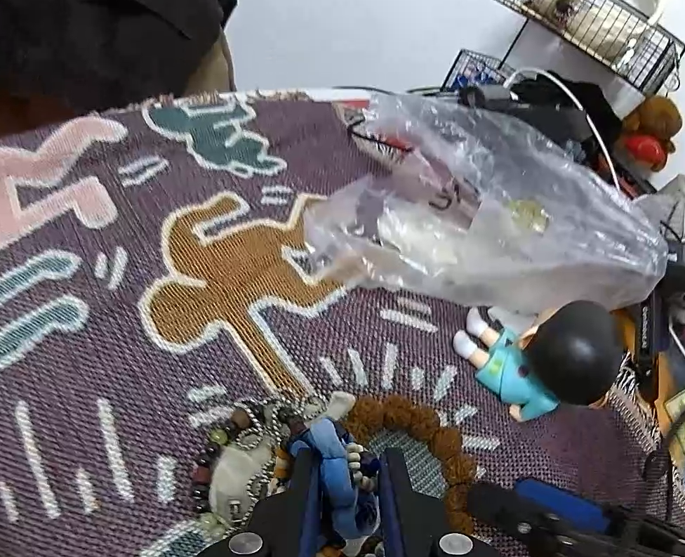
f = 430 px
Prompt: Please tell me the depth of the spot at pixel 219,426 as seen from the camera. Answer in m.
Response: I'd estimate 0.197 meters.

Prompt: Report the depth value at the spot at pixel 213,90. Answer in m.
Response: 0.484 meters from the camera.

Prompt: what depth is the spot at pixel 208,416 at
Answer in m.
Response: Depth: 0.199 meters.

Prompt: Of the spot at pixel 318,291 and the spot at pixel 222,61, which has the smaller depth?
Response: That would be the spot at pixel 318,291.

